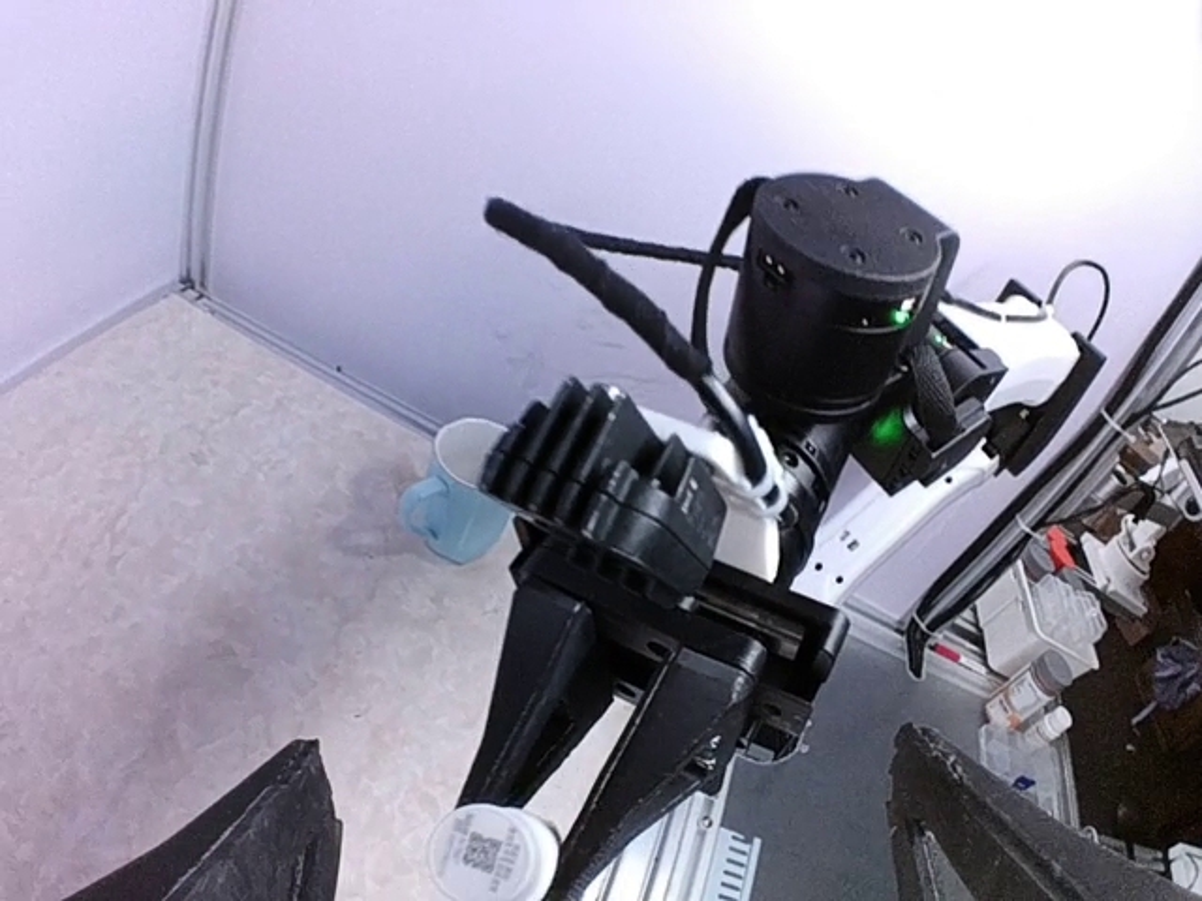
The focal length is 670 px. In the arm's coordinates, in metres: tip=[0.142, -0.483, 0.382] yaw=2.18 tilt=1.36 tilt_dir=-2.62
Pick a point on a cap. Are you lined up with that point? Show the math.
Cap: at (491, 853)
Spot straight below the gripper: (523, 860)
Offset right in the image ≈ -0.007 m
Offset up in the image ≈ 0.002 m
Image right, in the arm's axes = (cos(yaw), sin(yaw)) = (cos(2.18), sin(2.18)) = (-0.572, 0.820)
Image up, in the arm's axes = (-sin(yaw), cos(yaw)) = (-0.820, -0.572)
Move = offset right × image right + offset up × image up = -0.007 × (-0.572, 0.820) + 0.002 × (-0.820, -0.572) = (0.002, -0.007) m
Goal = tip + move = (0.142, -0.483) + (0.002, -0.007) = (0.144, -0.490) m
Distance to move = √(0.002² + (-0.007)²) = 0.007 m
Lined up (within 0.02 m)? 0.007 < 0.02, so yes
